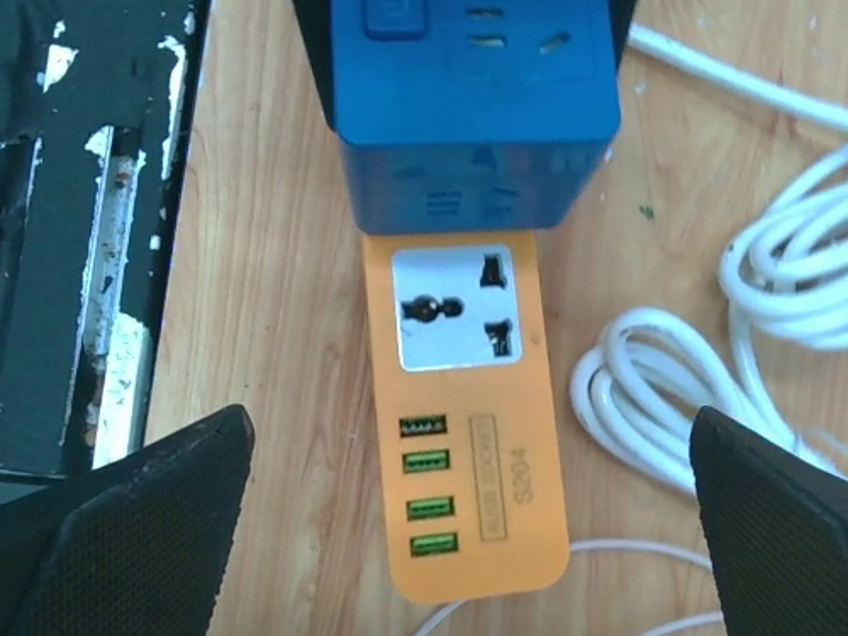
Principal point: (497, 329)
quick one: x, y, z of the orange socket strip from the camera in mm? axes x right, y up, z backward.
(-6, -51, -195)

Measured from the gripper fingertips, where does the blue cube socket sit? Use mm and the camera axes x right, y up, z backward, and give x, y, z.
(2, 71, -1)

